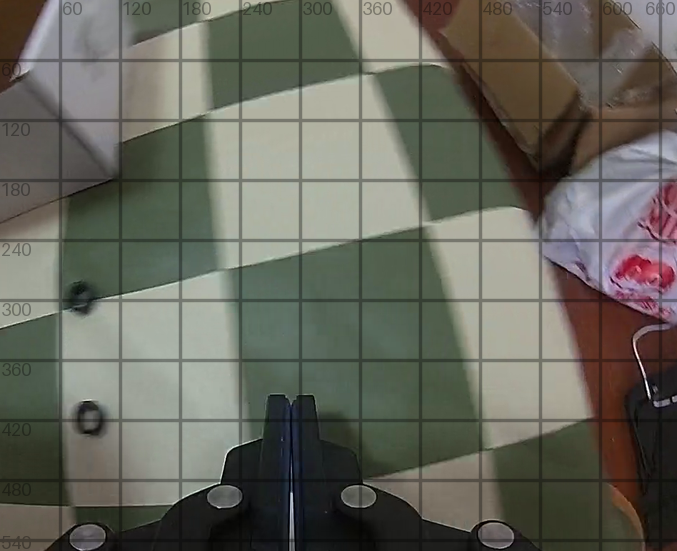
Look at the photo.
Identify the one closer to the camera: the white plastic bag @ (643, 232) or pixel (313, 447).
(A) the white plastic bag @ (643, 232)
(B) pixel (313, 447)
B

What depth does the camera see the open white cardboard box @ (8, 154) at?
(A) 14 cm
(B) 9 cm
A

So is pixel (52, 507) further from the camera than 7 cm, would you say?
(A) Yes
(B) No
A

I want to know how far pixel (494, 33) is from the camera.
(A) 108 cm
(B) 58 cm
B

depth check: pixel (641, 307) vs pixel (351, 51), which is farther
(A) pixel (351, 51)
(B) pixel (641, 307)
B

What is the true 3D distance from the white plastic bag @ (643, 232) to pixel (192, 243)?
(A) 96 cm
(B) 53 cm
B

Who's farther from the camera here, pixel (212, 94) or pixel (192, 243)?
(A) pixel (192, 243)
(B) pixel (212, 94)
B

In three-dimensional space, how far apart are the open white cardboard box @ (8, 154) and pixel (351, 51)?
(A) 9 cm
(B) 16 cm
B

